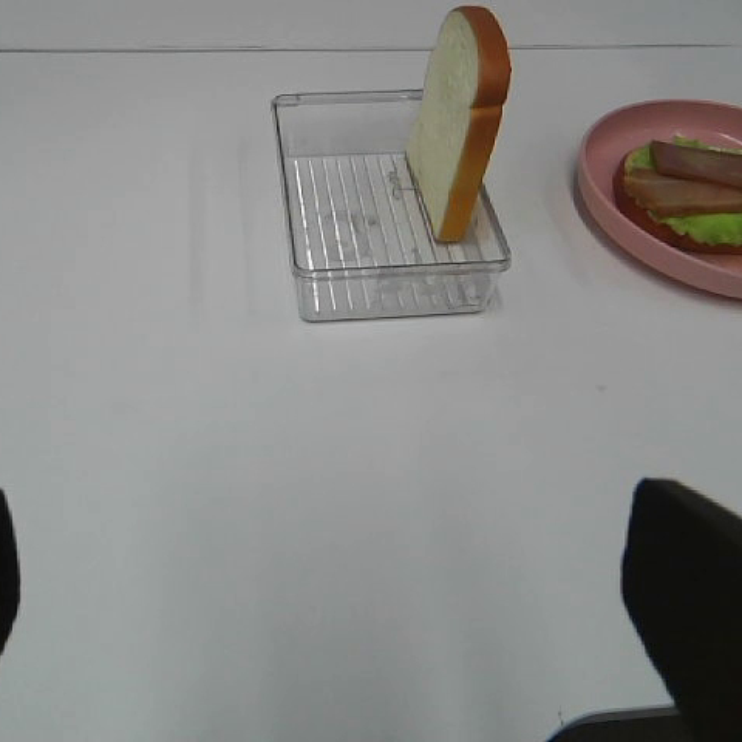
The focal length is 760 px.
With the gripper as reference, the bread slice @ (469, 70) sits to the right.
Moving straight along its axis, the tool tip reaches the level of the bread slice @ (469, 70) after 38.2 centimeters.
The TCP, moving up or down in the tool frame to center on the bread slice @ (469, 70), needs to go 5.9 centimeters up.
